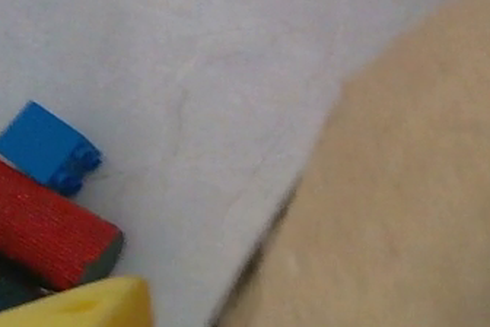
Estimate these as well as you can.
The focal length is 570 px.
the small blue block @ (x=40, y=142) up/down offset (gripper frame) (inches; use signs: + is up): -3.2
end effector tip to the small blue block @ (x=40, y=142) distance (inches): 9.7
